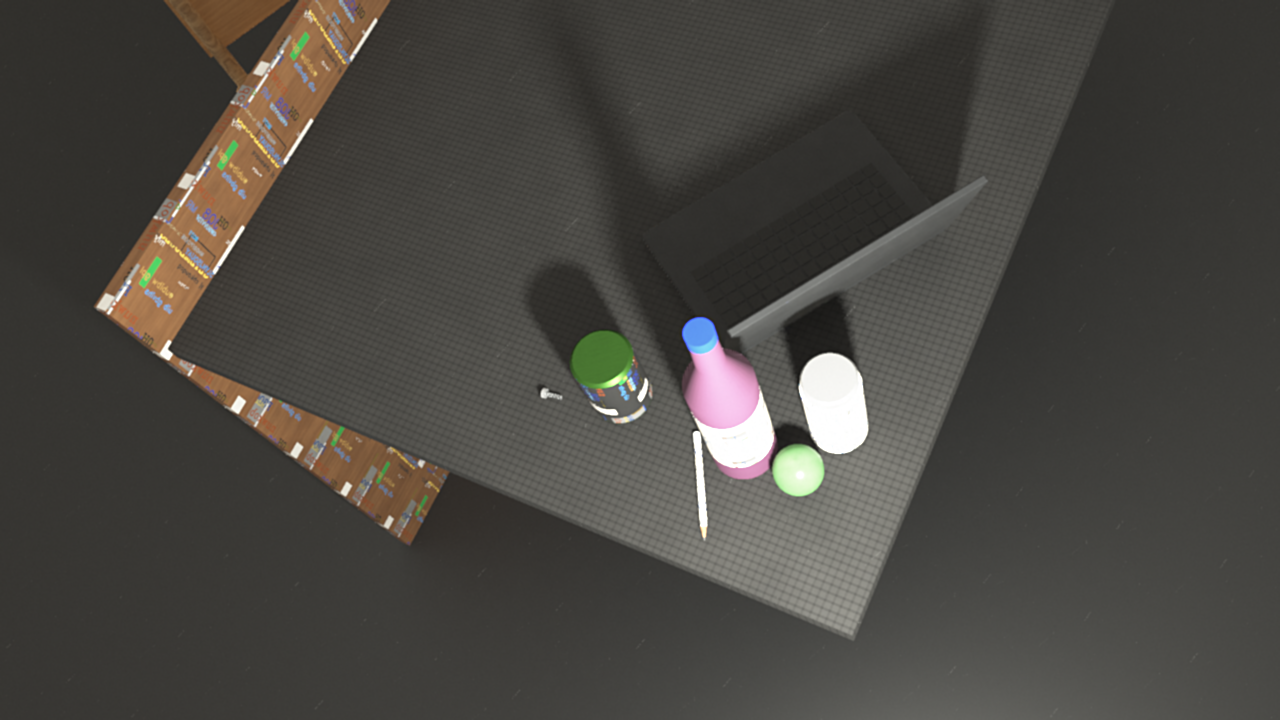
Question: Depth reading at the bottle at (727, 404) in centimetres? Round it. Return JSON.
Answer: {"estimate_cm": 124}

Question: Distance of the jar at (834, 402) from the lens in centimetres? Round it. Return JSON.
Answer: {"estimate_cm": 128}

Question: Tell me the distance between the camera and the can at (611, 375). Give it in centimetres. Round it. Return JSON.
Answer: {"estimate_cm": 138}

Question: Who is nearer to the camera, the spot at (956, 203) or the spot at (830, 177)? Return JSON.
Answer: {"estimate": "spot at (956, 203)"}

